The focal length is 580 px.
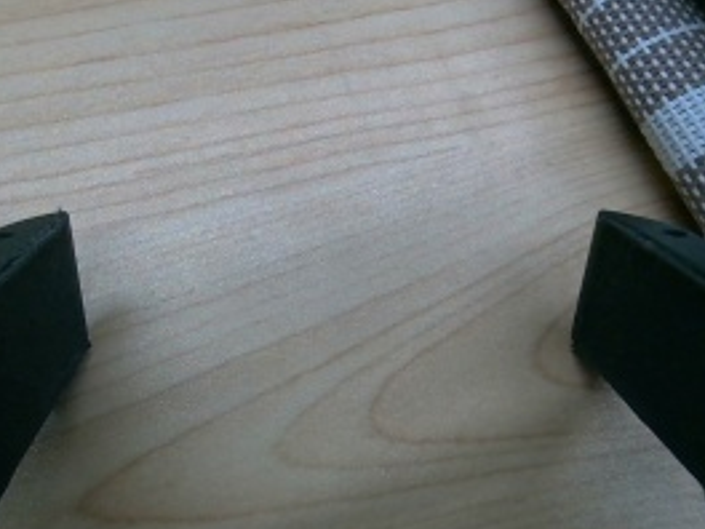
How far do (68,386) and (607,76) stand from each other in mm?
126

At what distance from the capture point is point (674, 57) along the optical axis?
0.377ft

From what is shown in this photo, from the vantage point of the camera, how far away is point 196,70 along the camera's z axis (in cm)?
12.0

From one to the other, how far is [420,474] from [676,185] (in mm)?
72

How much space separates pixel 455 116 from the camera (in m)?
0.123

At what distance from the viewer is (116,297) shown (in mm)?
99

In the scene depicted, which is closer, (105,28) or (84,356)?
(84,356)

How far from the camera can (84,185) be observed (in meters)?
0.106

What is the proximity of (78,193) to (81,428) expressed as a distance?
0.144 ft

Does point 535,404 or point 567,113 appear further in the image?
point 567,113

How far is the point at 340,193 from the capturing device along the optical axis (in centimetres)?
11.3

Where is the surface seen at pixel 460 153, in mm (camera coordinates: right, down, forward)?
(21, -22, 120)

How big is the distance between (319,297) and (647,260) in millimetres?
51

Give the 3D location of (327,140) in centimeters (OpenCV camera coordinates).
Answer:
(-0.5, -2.5, 11.7)

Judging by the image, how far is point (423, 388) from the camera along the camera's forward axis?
100 mm

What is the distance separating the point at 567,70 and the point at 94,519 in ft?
0.419

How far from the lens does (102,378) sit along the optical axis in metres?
0.093

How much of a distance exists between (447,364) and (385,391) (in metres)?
0.012

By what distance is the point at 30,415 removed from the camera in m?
0.072

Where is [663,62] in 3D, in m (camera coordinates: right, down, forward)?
(0.059, -0.038, 0.115)
